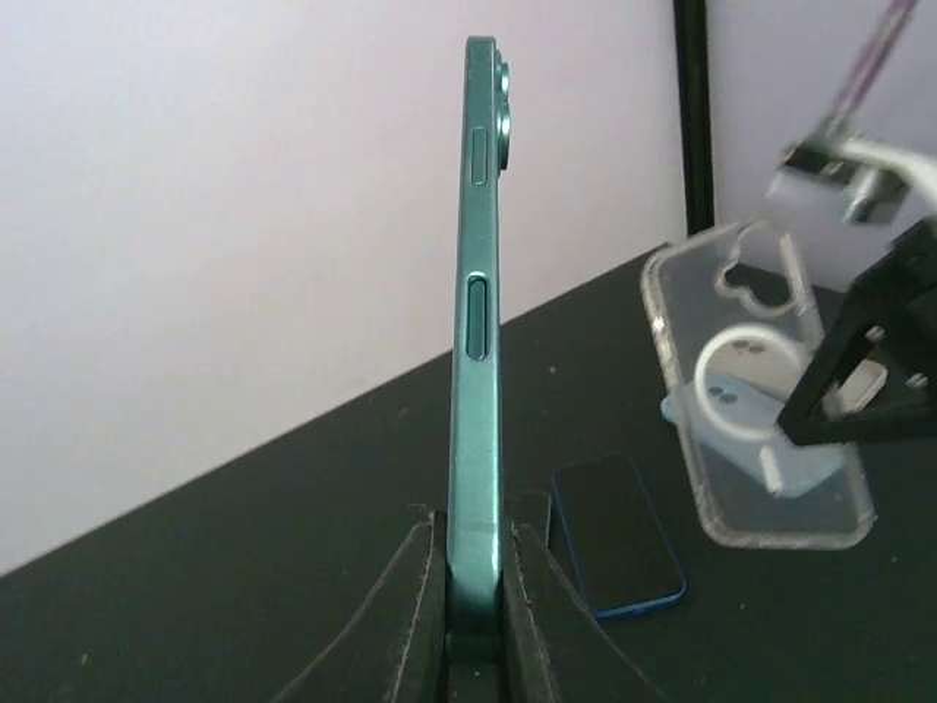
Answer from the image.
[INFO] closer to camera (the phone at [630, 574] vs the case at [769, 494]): The case.
